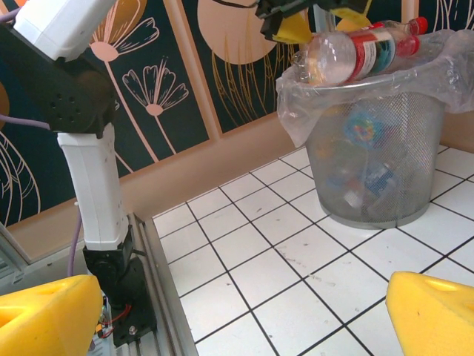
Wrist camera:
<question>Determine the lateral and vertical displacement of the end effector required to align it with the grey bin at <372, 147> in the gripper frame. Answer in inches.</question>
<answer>Right by 7.9 in, down by 3.1 in.</answer>
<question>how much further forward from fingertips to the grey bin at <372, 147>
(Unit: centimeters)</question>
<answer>34.6 cm.</answer>
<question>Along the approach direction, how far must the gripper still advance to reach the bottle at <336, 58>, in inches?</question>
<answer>14.5 in.</answer>
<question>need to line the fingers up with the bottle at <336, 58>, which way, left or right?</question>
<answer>Right.</answer>
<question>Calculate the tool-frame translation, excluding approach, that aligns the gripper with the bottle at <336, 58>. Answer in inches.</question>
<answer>Right by 5.3 in, up by 1.7 in.</answer>
